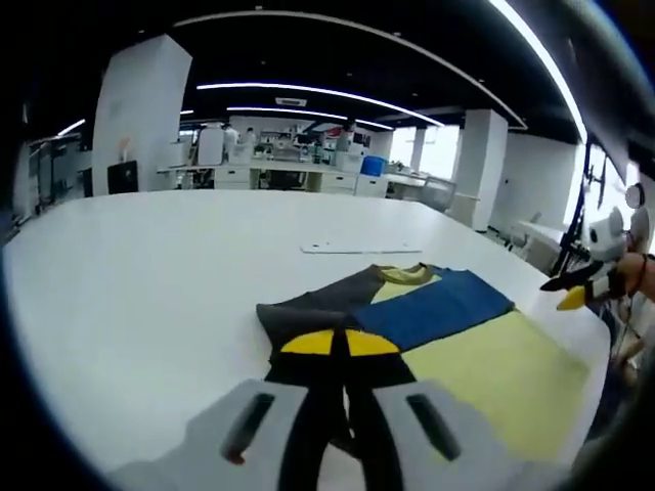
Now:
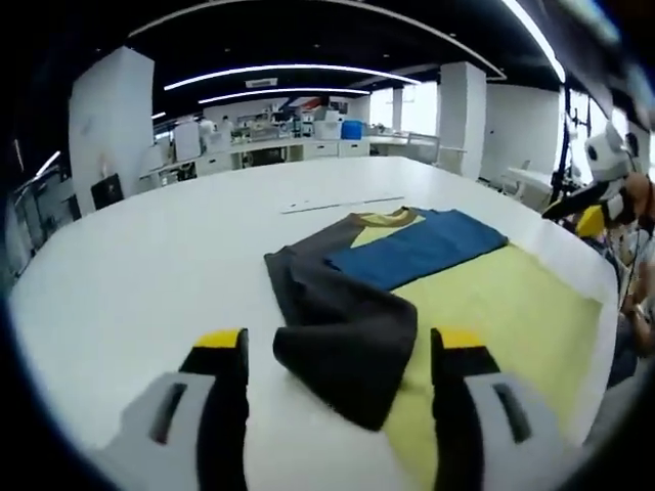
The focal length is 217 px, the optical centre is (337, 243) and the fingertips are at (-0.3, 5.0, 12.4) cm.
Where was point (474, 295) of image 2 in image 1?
[478, 359]
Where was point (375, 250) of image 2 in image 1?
[393, 308]
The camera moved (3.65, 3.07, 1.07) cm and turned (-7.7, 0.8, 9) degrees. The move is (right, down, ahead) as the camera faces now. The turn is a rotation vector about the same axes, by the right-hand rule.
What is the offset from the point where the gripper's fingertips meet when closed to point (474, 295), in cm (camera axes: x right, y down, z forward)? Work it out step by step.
In image 1: (478, 359)
Lens distortion: too large to triangulate
Estimated depth ≈ 21.4 cm
Right of the camera ≈ 16.1 cm
Down from the camera ≈ 6.2 cm
Offset = (right, down, depth) - fingertips = (16.1, 6.2, 21.4) - (-0.3, 5.0, 12.4) = (16.4, 1.2, 9.0) cm
If I closed now, would that point be between the fingertips? no
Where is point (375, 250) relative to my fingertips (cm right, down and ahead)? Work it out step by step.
In image 1: (393, 308)
Lens distortion: too large to triangulate
Estimated depth ≈ 29.8 cm
Right of the camera = (x - centre x) × depth / focal length = (375 - 337) × 29.8 / 217 = 5.2 cm
Down from the camera = (y - centre y) × depth / focal length = (250 - 243) × 29.8 / 217 = 1.0 cm
Offset = (right, down, depth) - fingertips = (5.2, 1.0, 29.8) - (-0.3, 5.0, 12.4) = (5.5, -4.0, 17.4) cm
If I closed now, would that point be between the fingertips? no
